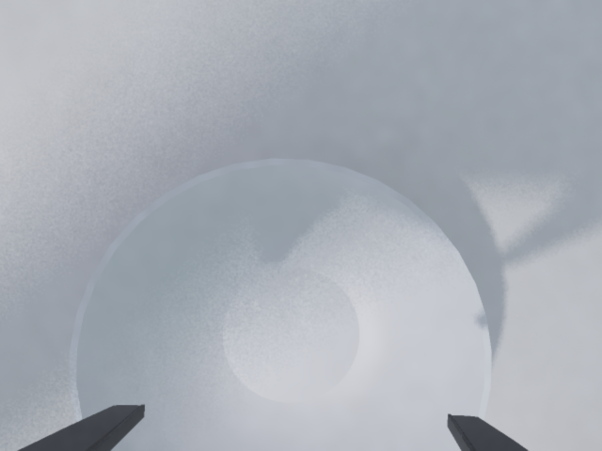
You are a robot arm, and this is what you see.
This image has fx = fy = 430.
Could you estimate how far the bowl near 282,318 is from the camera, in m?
Roughly 0.243 metres from the viewpoint.
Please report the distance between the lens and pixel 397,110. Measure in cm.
Estimated at 24.2 centimetres.
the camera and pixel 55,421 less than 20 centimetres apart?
Nope
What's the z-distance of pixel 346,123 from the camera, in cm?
It's roughly 24.3 centimetres from the lens.
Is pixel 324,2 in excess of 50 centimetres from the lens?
Nope
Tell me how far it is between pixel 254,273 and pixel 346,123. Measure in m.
Around 0.100 metres, point to point.
